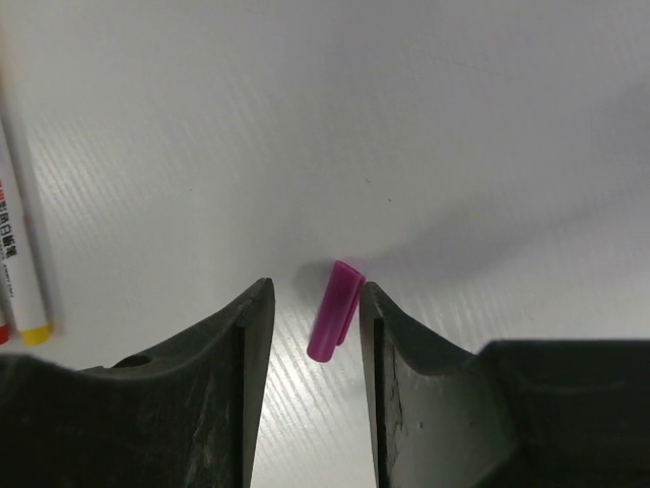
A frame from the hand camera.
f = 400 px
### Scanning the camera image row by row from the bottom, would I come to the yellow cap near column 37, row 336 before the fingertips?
Yes

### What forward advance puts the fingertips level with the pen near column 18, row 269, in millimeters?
~10 millimeters

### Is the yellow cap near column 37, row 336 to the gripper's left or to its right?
Left

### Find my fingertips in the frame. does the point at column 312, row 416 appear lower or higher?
Lower

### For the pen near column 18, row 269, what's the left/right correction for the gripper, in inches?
Left: 4.9 inches

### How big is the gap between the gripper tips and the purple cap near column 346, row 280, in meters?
~0.011 meters

